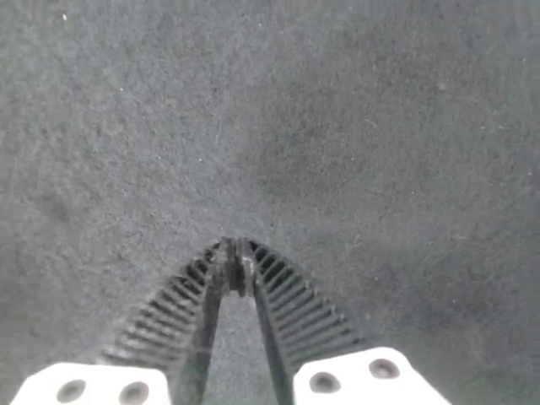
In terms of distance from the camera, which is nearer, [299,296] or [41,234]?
[299,296]

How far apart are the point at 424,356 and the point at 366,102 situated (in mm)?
106

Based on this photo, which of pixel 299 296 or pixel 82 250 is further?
pixel 82 250

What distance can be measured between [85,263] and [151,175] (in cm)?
4.4

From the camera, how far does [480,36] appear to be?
13.8 centimetres

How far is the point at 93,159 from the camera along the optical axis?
0.144m

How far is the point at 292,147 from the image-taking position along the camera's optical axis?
0.143 m

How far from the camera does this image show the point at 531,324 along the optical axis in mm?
157

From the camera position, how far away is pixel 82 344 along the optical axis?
15.6cm

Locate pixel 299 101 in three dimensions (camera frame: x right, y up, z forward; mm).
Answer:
(13, 35, 141)

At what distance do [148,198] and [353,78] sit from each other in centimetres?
8.8

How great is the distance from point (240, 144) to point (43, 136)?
73mm

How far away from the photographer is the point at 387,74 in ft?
0.458

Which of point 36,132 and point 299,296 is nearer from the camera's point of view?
point 299,296

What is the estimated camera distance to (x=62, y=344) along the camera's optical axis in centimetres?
15.6

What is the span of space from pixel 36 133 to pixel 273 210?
9.2 centimetres

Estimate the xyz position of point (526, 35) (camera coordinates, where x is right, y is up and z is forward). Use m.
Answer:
(0.095, 0.058, 0.138)

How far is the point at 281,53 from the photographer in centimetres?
13.8

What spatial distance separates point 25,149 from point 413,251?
0.501 feet

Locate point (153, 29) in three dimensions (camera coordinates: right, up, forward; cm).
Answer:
(-4.0, 5.9, 13.6)

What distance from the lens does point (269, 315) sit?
97mm
